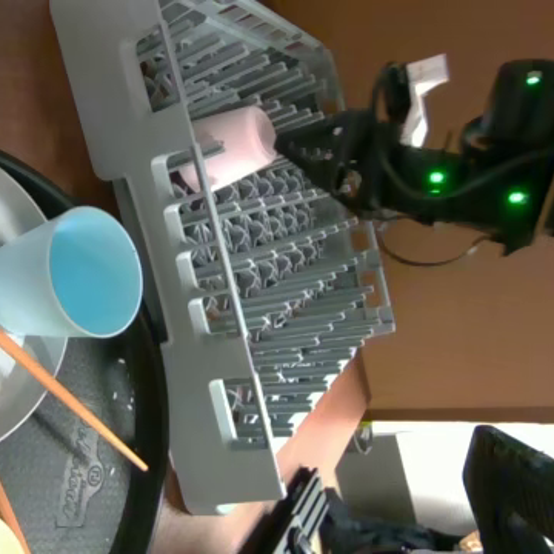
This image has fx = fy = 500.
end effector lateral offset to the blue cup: left by 10.0 cm
